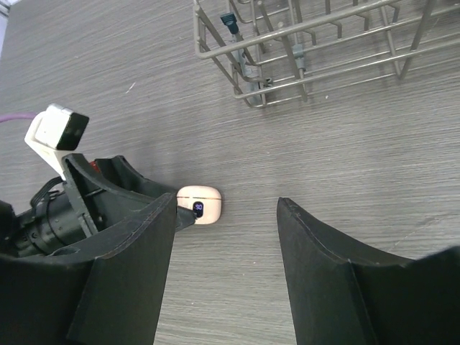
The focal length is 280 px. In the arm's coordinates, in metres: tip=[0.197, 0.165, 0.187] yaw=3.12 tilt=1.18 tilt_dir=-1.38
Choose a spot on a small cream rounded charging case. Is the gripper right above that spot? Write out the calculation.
Small cream rounded charging case: pixel (202, 199)
Where the gripper would land: (301, 226)
Gap right in the picture ≈ -0.104 m
Gap up in the picture ≈ 0.031 m
Picture right, in the arm's axes = (cos(yaw), sin(yaw)) = (cos(3.12), sin(3.12)) = (-1.000, 0.022)
Picture up, in the arm's axes = (-sin(yaw), cos(yaw)) = (-0.022, -1.000)
Move = gap right × picture right + gap up × picture up = -0.104 × (-1.000, 0.022) + 0.031 × (-0.022, -1.000) = (0.103, -0.033) m
Goal = tip + move = (0.197, 0.165) + (0.103, -0.033) = (0.300, 0.132) m
Length of the move = √(0.103² + (-0.033)²) = 0.108 m
Lined up (within 0.02 m)? 0.108 ≥ 0.02, so no
